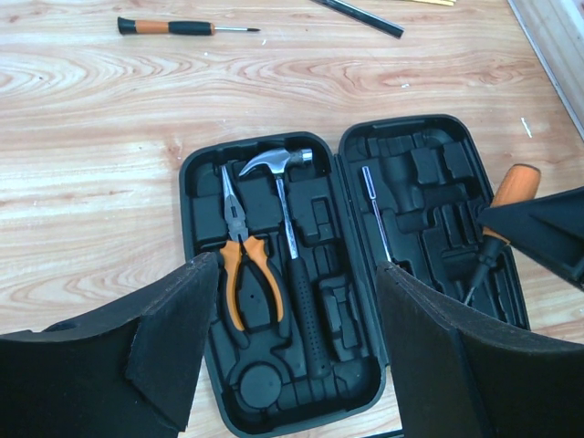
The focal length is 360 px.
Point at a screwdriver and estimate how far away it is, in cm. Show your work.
Position in the image: (126, 26)
Edge pixels: (117, 25), (246, 31)
Size in the image = √((246 − 117)² + (31 − 25)²) = 129 px
Actual size ≈ 12.9 cm
Depth = focal length × actual size ÷ size in the image = 360 × 12.9 ÷ 129 = 36.0 cm
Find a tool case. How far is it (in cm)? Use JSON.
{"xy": [431, 182], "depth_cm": 35.7}
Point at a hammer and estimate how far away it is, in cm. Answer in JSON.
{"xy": [276, 159], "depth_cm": 33.8}
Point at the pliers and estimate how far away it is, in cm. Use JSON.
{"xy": [234, 213], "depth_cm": 32.3}
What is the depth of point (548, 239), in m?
0.244
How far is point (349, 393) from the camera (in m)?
0.319
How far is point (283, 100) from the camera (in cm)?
37.8
